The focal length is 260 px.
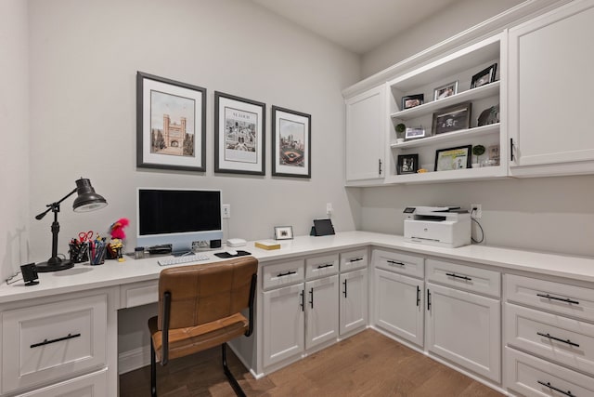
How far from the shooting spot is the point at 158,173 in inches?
79.7

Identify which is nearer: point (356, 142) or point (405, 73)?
point (405, 73)

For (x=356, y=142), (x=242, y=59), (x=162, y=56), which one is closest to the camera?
(x=162, y=56)

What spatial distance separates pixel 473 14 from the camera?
93.7 inches

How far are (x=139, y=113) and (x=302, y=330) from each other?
6.70 ft

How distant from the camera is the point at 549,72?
1.71m

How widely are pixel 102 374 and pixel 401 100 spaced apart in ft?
10.4

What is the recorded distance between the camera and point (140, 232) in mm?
1725

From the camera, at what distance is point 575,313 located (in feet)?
4.65

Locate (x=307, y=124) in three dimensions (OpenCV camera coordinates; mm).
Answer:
(118, -818, 2883)

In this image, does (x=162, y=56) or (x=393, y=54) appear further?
(x=393, y=54)

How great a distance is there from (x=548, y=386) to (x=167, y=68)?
328cm

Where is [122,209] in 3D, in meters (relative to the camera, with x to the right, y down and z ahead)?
(-1.26, 0.08, 1.89)

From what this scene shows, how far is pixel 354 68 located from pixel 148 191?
2873mm

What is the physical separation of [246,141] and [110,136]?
1031mm

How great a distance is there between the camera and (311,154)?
2.94 metres

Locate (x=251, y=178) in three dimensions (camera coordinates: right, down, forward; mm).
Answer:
(-427, -194, 2482)

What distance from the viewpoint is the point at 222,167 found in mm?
2289

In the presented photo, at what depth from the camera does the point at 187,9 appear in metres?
2.15

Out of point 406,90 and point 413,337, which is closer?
point 413,337

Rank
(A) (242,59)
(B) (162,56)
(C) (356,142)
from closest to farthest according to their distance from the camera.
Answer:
(B) (162,56) → (A) (242,59) → (C) (356,142)

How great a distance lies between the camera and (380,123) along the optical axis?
9.11 feet

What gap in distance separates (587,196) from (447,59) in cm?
144
